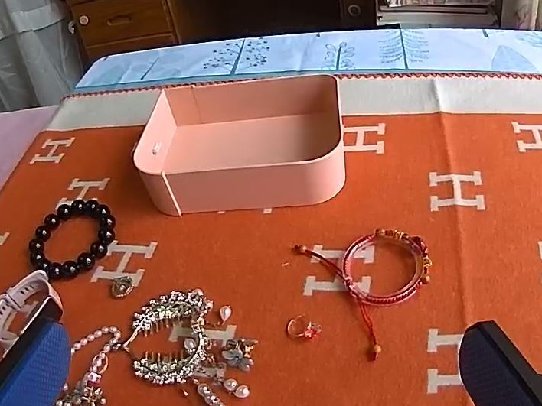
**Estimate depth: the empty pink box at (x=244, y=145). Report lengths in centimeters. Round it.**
About 45 cm

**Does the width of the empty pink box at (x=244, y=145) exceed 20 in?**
No

